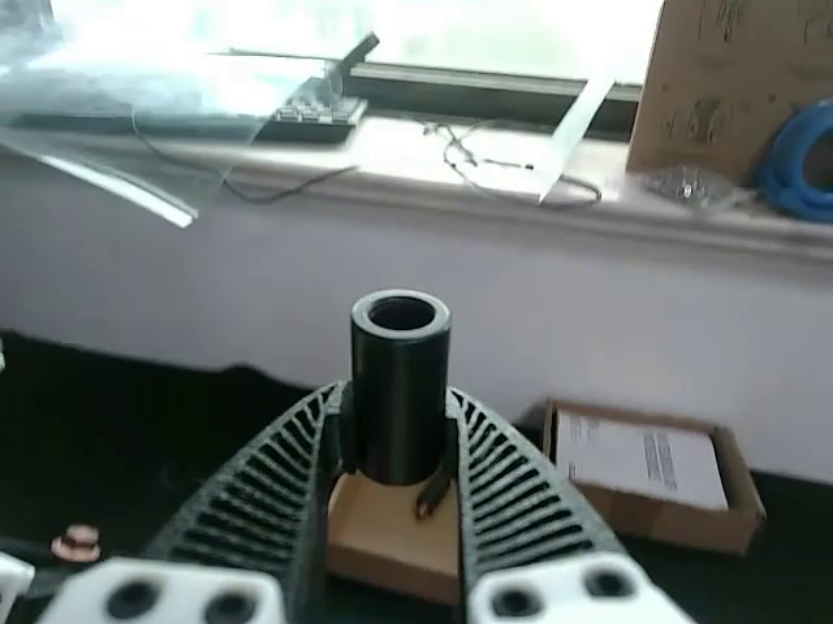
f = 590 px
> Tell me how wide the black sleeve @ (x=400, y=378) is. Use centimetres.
I'd estimate 2.0 centimetres.
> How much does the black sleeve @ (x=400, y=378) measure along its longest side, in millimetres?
43 millimetres end to end.
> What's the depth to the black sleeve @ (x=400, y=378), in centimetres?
Approximately 11.7 centimetres.
